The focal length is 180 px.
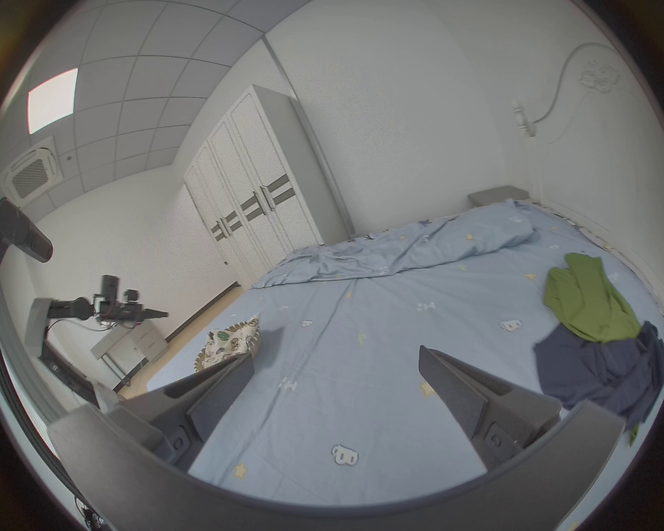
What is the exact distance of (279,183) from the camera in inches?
53.32

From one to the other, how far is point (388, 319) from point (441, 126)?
158.9 centimetres

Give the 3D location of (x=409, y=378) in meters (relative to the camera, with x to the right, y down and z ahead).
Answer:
(0.161, 0.231, 0.313)

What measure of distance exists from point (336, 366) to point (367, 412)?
5.85 inches

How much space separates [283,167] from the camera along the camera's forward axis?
1275mm

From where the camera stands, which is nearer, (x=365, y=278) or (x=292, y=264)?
(x=365, y=278)

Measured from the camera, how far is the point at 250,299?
1117mm

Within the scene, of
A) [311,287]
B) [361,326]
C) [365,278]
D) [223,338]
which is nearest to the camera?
[361,326]

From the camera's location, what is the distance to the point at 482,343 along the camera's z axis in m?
0.293

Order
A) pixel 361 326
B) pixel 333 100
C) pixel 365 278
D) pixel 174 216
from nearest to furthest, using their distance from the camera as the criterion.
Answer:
pixel 361 326 → pixel 365 278 → pixel 333 100 → pixel 174 216

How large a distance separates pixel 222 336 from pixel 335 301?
0.469 metres

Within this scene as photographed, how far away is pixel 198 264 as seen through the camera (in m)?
3.018

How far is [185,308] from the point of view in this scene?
273.6cm

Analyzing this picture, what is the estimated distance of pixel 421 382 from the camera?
0.965 ft

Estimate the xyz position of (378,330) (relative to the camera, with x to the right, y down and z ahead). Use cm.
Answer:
(13.1, 18.0, 47.5)

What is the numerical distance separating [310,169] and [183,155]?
2858mm

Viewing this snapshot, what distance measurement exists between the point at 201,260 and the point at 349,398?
3791 mm

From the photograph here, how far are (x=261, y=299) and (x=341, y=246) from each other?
61.2 centimetres

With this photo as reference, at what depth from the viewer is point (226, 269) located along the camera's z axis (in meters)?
3.463

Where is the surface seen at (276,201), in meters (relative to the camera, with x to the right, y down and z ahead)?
(-0.472, -0.559, 1.455)

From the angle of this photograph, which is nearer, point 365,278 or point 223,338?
point 223,338

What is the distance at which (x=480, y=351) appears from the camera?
28.3 cm

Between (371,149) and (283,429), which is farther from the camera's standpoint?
(371,149)
